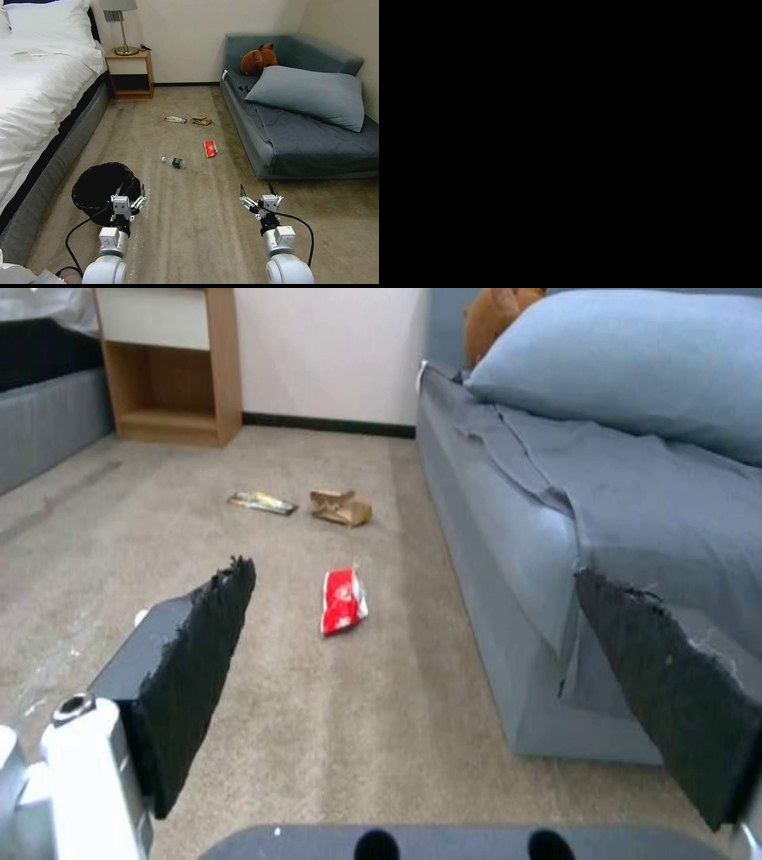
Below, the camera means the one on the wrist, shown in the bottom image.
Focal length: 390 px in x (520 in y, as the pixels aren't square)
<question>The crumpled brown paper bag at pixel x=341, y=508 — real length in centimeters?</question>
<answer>17.6</answer>
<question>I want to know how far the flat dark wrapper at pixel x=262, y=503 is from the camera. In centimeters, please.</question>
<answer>118.3</answer>
